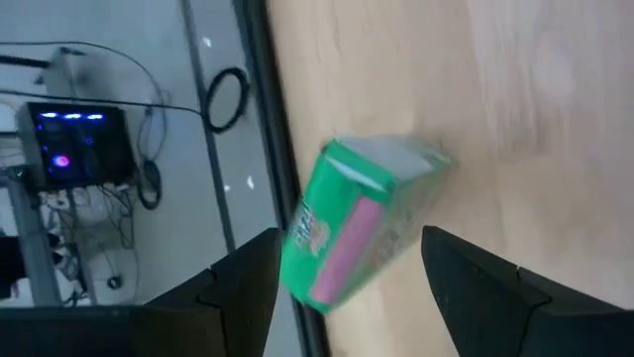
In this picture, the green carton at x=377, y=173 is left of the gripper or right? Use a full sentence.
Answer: The side of the gripper that the green carton at x=377, y=173 is on is the right.
